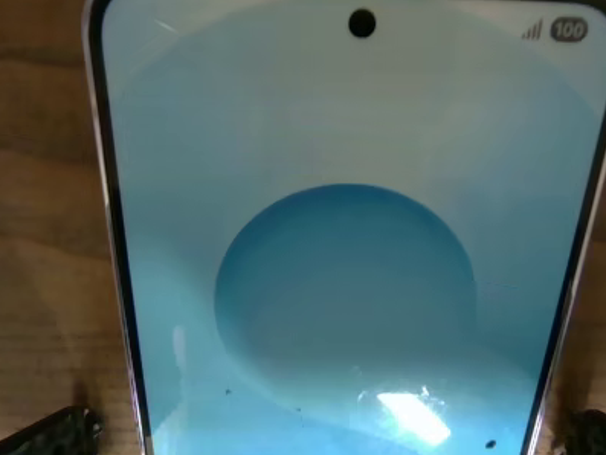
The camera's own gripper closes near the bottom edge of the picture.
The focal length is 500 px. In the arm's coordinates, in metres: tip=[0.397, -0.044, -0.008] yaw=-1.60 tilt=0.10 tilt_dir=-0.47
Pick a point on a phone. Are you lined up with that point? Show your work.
Phone: pixel (357, 133)
Spot straight below the gripper: (323, 439)
Offset right in the picture ≈ 0.004 m
Offset up in the picture ≈ 0.058 m
Picture right, in the arm's axes = (cos(yaw), sin(yaw)) = (cos(-1.60), sin(-1.60)) = (-0.029, -1.000)
Picture up, in the arm's axes = (-sin(yaw), cos(yaw)) = (1.000, -0.029)
Move = offset right · picture right + offset up · picture up = 0.004 · (-0.029, -1.000) + 0.058 · (1.000, -0.029) = (0.058, -0.006) m
Target = tip + move = (0.397, -0.044) + (0.058, -0.006) = (0.455, -0.050) m
Distance to move = √(0.058² + (-0.006)²) = 0.058 m
Lined up (within 0.02 m)? 0.058 ≥ 0.02, so no
